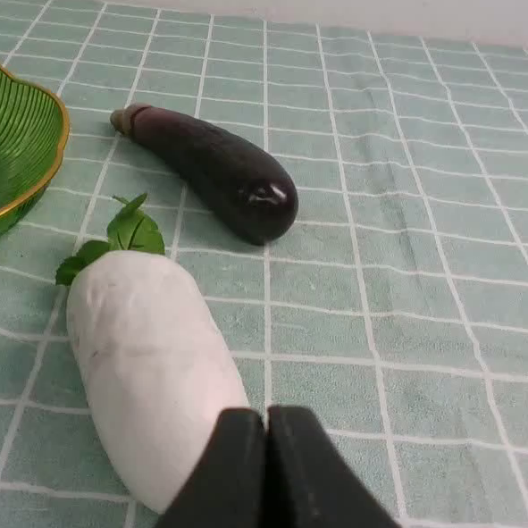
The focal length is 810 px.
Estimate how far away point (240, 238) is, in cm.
42.9
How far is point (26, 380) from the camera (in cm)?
32.5
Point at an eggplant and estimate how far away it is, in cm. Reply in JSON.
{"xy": [213, 168], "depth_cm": 42.9}
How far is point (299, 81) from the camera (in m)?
0.623
